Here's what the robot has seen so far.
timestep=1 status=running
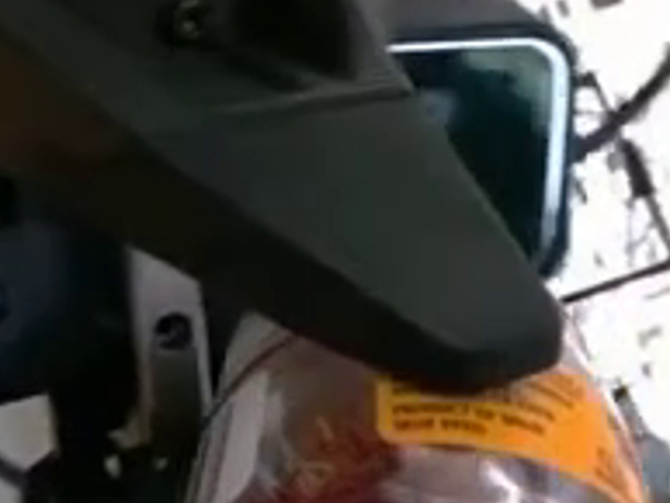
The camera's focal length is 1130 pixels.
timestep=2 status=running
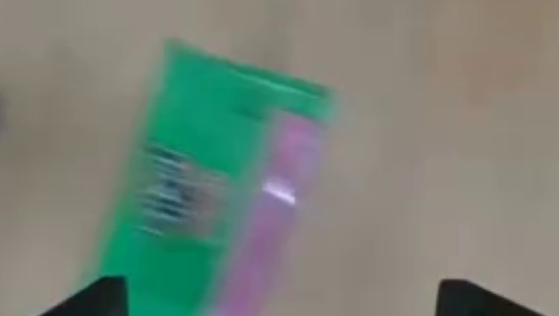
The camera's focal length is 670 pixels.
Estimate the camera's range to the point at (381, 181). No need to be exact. 28 centimeters
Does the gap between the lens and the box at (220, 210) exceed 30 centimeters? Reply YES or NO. NO
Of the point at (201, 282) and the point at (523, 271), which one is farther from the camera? the point at (523, 271)
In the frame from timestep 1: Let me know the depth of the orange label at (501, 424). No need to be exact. 8 centimeters
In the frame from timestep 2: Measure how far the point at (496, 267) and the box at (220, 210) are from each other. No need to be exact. 17 centimeters
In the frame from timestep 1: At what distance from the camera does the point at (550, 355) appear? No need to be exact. 9 centimeters
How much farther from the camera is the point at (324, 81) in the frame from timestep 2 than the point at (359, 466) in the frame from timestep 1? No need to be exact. 20 centimeters
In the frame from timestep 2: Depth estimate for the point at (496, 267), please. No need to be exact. 28 centimeters
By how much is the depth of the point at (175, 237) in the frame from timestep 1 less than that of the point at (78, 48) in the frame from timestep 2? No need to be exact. 17 centimeters
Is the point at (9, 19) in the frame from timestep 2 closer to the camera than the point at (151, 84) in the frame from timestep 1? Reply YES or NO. NO
